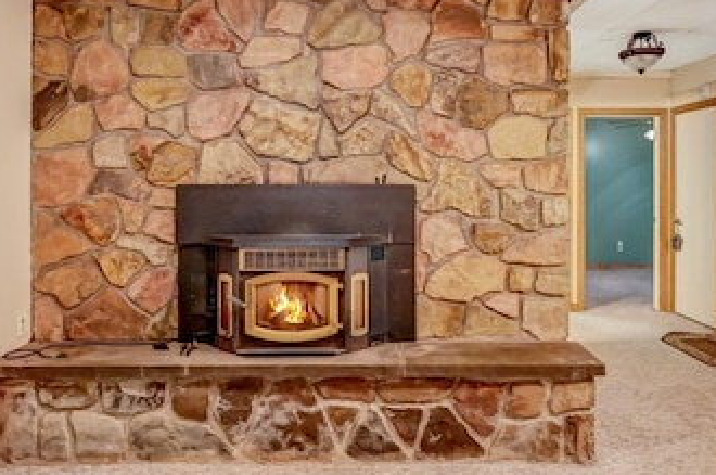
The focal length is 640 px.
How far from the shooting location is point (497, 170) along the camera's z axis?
3.26m

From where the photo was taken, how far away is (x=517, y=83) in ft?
10.6

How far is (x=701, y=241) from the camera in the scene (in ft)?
18.6

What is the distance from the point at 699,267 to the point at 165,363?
191 inches

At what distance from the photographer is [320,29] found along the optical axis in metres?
3.20

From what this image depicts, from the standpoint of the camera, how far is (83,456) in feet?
9.78

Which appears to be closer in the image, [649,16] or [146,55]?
[146,55]

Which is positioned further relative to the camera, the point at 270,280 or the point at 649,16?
the point at 649,16

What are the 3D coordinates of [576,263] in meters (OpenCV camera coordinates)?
(2.10, 0.24, 6.20)

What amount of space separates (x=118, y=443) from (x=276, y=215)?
124 cm

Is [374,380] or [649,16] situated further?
[649,16]

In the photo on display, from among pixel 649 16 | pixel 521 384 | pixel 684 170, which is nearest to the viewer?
pixel 521 384

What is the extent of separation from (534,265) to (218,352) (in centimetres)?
162

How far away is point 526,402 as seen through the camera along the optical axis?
2.91 metres

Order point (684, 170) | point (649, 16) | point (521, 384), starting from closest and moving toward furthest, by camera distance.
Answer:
point (521, 384) < point (649, 16) < point (684, 170)

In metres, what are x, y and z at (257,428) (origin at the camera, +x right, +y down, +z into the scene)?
(-0.44, 0.83, 2.95)

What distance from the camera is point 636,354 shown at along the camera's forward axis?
15.8ft

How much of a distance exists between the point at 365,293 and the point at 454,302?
1.69 ft

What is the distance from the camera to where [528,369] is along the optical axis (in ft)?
9.36

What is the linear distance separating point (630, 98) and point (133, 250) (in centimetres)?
489

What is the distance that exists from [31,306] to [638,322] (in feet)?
16.2

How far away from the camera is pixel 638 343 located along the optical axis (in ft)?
16.8

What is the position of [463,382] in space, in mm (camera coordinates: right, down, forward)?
(468, 632, 2905)
